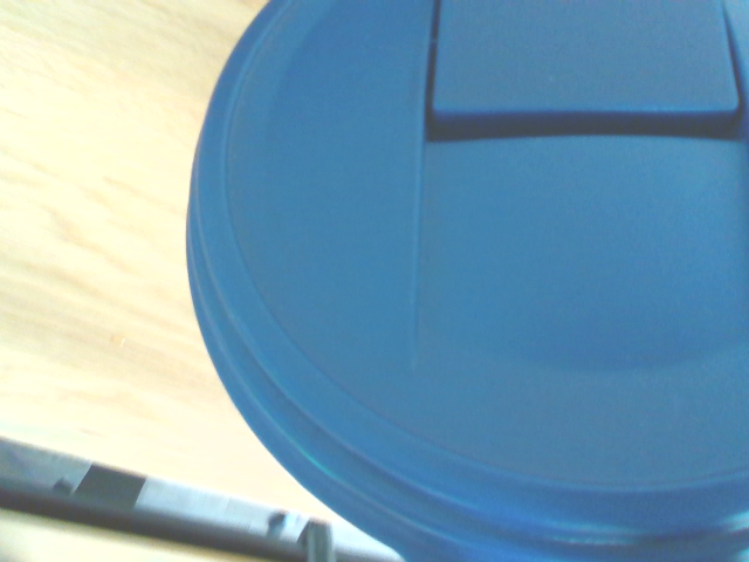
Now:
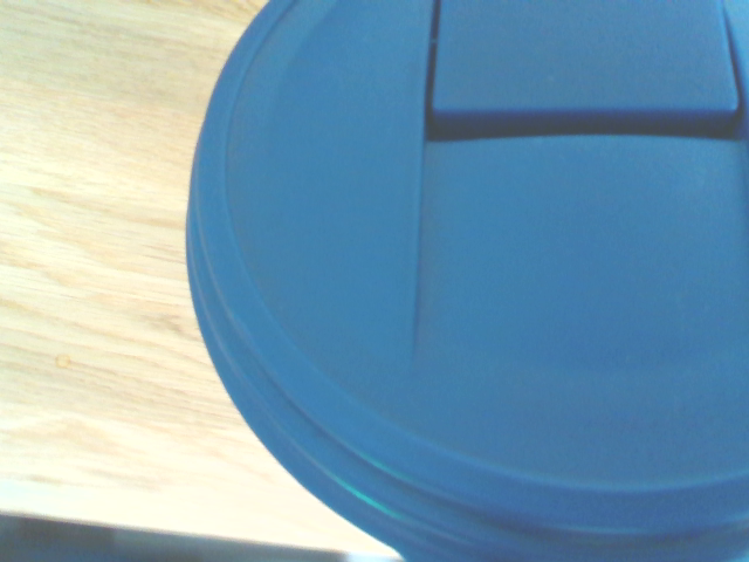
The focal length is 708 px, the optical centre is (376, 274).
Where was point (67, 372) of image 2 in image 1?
[121, 348]
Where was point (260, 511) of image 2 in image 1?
[271, 485]
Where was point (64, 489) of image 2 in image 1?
[110, 444]
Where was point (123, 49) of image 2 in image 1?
[204, 50]
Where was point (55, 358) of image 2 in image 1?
[112, 334]
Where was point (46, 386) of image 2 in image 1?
[102, 357]
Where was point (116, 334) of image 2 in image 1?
[168, 321]
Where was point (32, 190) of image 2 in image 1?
[104, 177]
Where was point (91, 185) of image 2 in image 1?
[160, 181]
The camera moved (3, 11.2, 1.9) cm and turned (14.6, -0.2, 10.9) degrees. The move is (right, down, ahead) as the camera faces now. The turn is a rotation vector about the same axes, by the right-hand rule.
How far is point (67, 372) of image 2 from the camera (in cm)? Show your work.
Same point in image 1: (121, 348)
Lens distortion: small
Without the rotation = (121, 348) rotated by (-14.6, 0.2, -10.9) degrees = (144, 590)
Shift in y = 590 − 372 = 218 px
Pixels from centre = 590 − 274 = 316 px
Depth = (focal length × move down − pixels from centre × move ahead) ÷ shift = (708 × 11.2 − 316 × 1.9) ÷ 218 = (7929.6 − 600.4) ÷ 218 = 7329.2 ÷ 218 = 33.6 cm
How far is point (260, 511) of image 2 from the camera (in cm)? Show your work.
Same point in image 1: (271, 485)
Lens distortion: small
Without the rotation = (271, 485) rotated by (-14.6, 0.2, -10.9) degrees = (326, 720)
Shift in y = 720 − 511 = 209 px
Pixels from centre = 720 − 274 = 446 px
Depth = (focal length × move down − pixels from centre × move ahead) ÷ shift = (708 × 11.2 − 446 × 1.9) ÷ 209 = (7929.6 − 847.4) ÷ 209 = 7082.2 ÷ 209 = 33.9 cm
